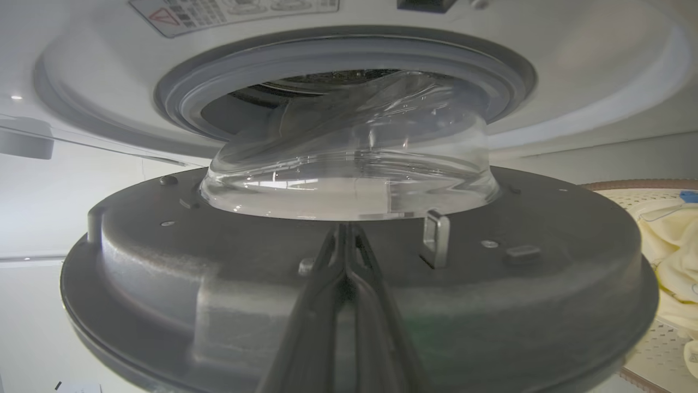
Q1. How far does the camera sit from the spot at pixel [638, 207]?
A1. Approx. 0.320 metres.

